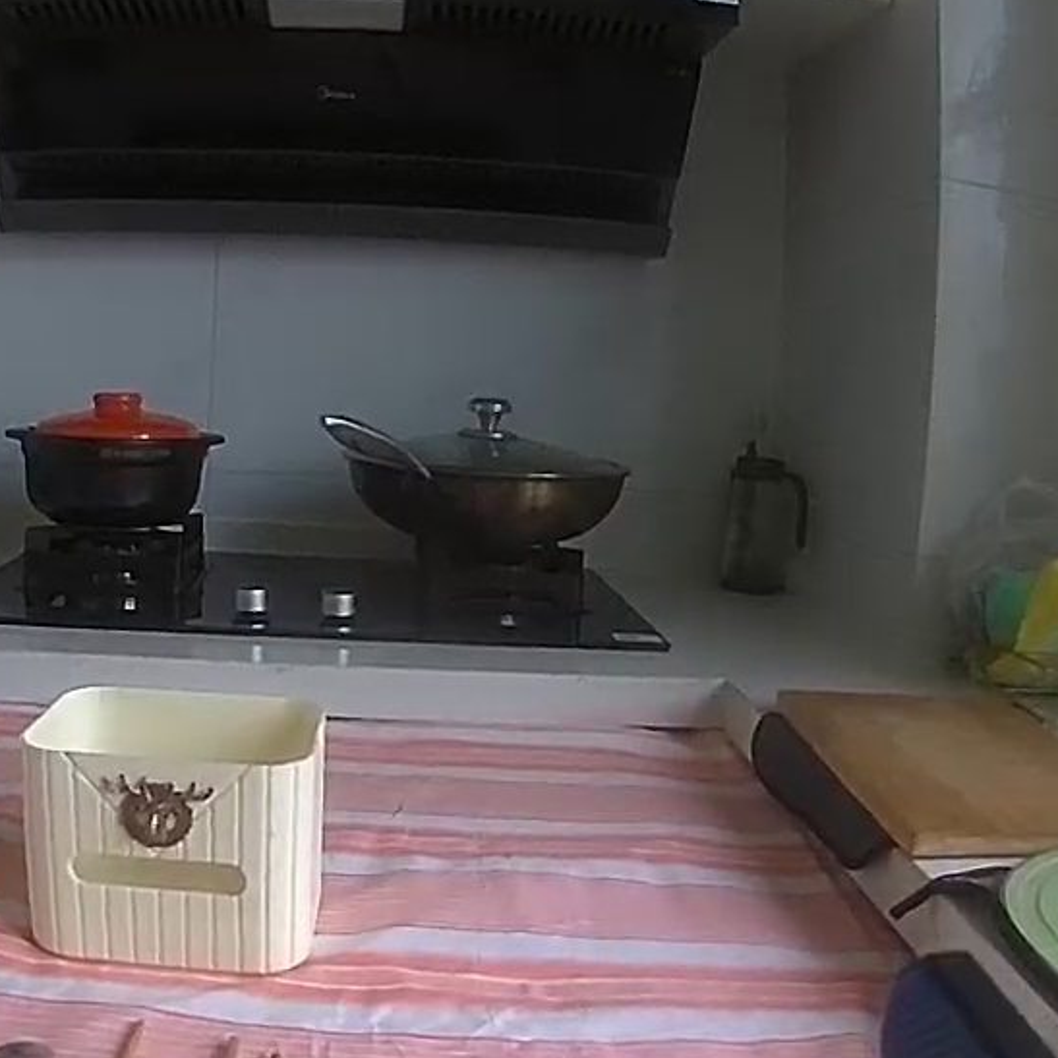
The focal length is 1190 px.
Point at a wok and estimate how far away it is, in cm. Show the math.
Location: (480, 480)
Edge pixels: (358, 495), (622, 466)
Size in pixels = sqrt((622 - 358)^2 + (495 - 466)^2) = 266 px
True size: about 29.3 cm
Distance = focal length * true size / size in pixels = 1190 * 29.3 / 266 = 131.1 cm
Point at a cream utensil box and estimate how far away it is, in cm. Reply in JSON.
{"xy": [173, 832], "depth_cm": 61.7}
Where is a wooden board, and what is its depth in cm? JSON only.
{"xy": [968, 768], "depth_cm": 77.3}
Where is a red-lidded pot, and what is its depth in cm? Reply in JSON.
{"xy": [115, 459], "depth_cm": 126.9}
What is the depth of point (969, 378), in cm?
111.4
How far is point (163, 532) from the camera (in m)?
1.344
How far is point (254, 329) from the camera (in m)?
1.583
